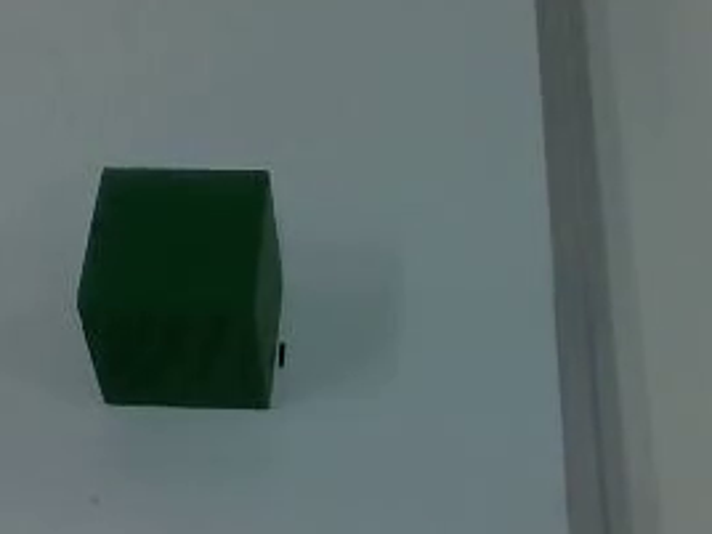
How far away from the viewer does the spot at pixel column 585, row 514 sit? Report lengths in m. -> Depth: 0.436m.
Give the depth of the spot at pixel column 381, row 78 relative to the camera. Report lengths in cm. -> The camera is 55.4cm from the spot at pixel column 381, row 78.
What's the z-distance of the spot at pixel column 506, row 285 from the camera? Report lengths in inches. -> 19.3in.
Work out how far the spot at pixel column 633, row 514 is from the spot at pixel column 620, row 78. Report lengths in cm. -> ~17.4cm
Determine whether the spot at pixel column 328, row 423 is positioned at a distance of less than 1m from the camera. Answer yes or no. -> yes
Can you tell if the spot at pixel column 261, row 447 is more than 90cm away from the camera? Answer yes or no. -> no
